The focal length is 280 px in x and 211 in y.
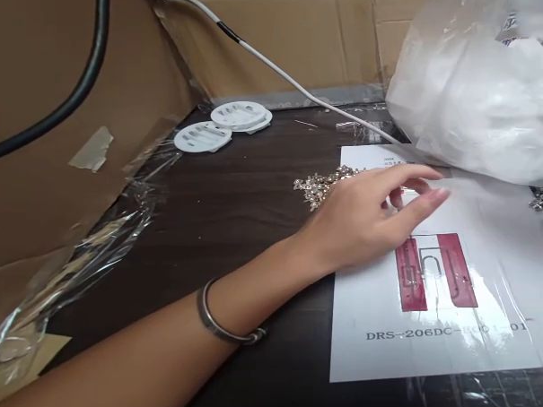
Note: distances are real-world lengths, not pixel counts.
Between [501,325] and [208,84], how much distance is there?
1.619 feet

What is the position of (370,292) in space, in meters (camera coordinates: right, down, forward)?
(0.080, 0.098, 0.233)

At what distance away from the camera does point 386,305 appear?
0.729 feet

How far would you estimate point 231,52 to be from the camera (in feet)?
1.290

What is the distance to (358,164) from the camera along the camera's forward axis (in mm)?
326

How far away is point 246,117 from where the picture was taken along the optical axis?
0.412 m

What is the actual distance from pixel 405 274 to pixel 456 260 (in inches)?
1.91

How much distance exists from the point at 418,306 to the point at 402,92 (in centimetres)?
26.5

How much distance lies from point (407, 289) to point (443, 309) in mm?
33

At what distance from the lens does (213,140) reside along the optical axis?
417 millimetres

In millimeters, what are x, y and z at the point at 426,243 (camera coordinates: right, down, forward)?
(137, 52, 238)

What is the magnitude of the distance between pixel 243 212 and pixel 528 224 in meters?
0.289

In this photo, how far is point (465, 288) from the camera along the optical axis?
8.03 inches

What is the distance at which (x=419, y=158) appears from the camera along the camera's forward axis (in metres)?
0.296

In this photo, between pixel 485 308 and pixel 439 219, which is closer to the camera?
pixel 485 308

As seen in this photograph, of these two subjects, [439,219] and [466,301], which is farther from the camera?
[439,219]

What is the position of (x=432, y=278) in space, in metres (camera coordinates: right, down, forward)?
(0.130, 0.087, 0.219)

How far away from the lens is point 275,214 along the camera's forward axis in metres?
0.317

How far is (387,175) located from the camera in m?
0.187

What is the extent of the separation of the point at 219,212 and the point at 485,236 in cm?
27.1
